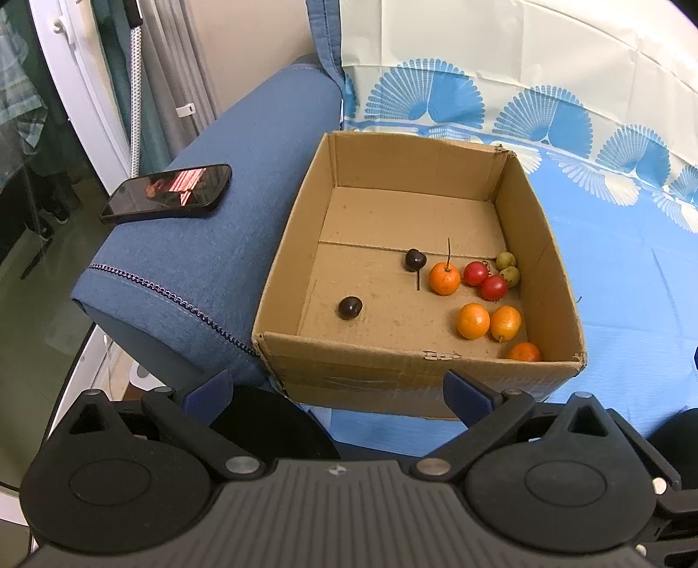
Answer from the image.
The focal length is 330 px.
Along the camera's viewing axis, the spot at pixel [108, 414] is 2.7 inches out.
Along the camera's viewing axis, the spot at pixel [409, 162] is 17.6 inches out.
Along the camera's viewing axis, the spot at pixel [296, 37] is 27.3 inches out.
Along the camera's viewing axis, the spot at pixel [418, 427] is 12.4 inches out.
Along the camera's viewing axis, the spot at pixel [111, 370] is 32.8 inches out.
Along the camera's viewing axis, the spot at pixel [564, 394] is 12.1 inches out.
